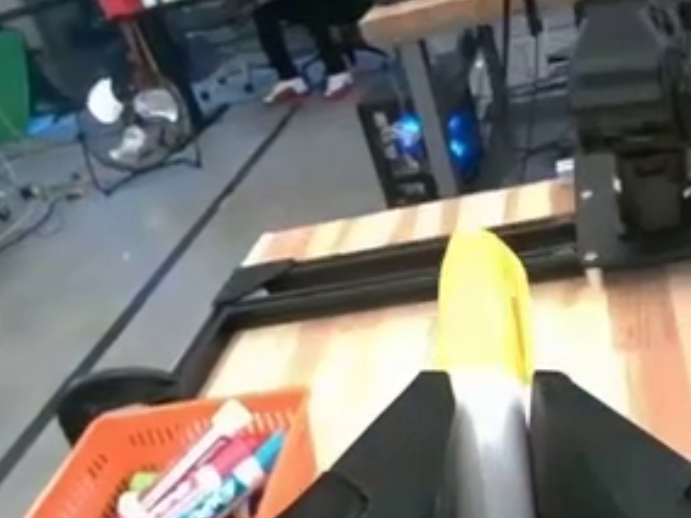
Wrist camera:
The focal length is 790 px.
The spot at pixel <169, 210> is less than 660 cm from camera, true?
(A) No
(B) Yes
B
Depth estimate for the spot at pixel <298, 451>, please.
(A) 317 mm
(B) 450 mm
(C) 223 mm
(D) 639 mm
B
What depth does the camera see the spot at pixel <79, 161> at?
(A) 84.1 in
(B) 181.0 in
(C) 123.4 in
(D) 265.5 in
B
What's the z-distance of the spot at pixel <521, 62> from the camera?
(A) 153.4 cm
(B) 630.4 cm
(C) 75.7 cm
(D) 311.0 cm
D
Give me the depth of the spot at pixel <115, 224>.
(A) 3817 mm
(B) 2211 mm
A
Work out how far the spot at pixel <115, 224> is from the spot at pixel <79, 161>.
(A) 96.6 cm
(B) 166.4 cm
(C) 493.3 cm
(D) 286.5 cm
A
